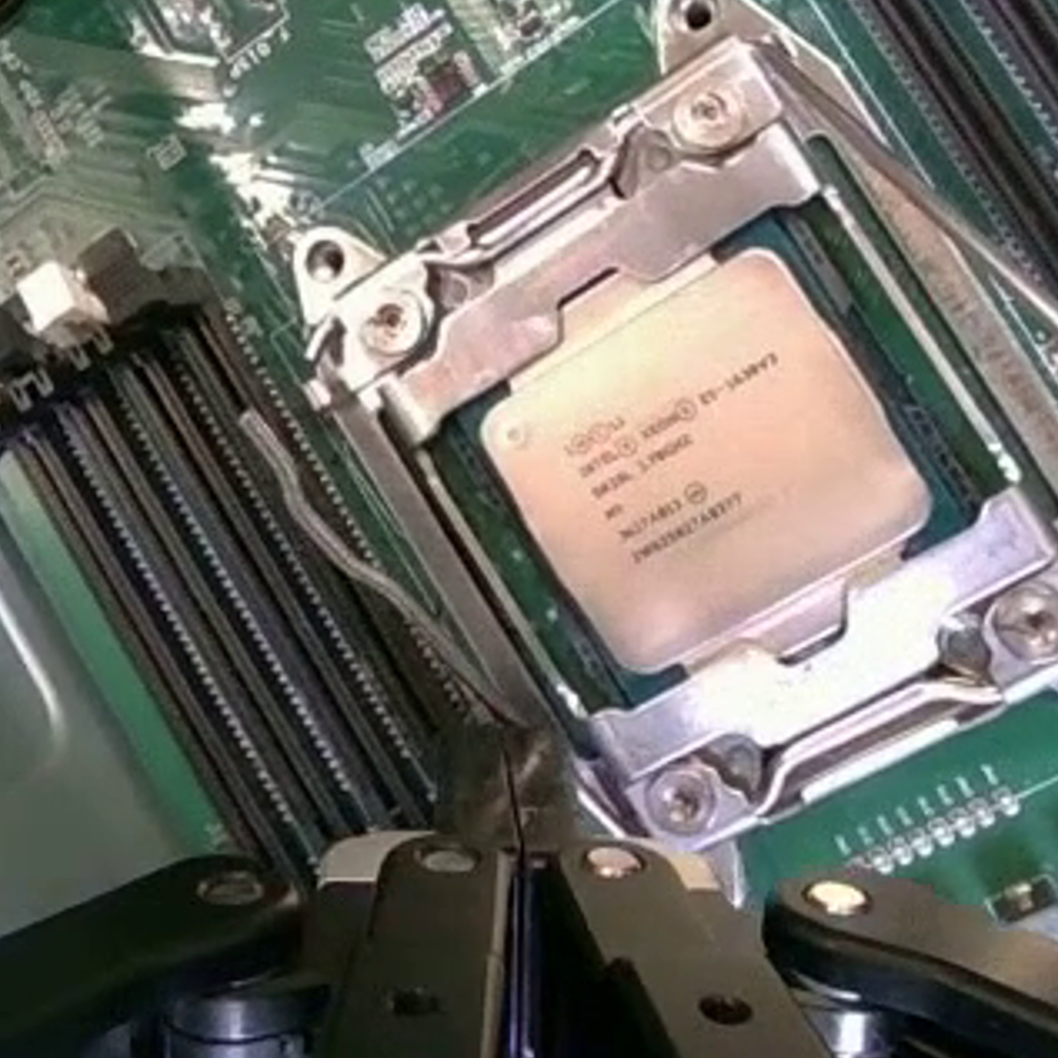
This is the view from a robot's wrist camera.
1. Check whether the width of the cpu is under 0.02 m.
no
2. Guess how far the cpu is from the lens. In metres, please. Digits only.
0.155
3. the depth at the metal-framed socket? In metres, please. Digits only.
0.166
